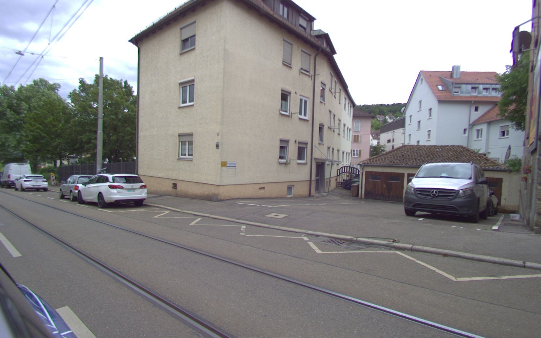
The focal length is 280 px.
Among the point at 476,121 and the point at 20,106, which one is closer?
the point at 476,121

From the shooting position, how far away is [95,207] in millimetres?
12431

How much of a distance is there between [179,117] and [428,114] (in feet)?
114

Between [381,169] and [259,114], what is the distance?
10351 mm

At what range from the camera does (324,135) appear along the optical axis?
2044 cm

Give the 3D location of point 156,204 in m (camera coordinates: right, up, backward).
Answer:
(-4.92, -1.59, -12.57)

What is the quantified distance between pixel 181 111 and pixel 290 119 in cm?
628

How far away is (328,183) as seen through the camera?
2261cm

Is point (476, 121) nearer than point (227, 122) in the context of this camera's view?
No

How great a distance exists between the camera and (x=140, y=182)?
41.1 feet

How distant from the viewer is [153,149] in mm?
17060

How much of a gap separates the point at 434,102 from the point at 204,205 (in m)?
35.2

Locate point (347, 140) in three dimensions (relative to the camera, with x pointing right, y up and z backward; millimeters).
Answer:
(9465, 3105, -32708)

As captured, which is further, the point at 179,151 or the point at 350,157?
the point at 350,157

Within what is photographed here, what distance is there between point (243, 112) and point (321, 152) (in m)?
8.00

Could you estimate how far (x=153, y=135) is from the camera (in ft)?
56.0

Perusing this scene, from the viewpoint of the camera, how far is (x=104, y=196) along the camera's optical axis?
38.5ft

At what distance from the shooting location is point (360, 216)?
8.53 m

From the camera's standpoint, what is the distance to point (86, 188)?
1301cm

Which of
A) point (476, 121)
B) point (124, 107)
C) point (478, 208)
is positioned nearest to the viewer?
point (478, 208)

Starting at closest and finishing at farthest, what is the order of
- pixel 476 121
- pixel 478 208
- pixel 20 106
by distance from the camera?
pixel 478 208
pixel 476 121
pixel 20 106

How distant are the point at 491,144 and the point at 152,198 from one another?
36046mm

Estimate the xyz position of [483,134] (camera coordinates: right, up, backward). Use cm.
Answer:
(2536, 381, -3278)
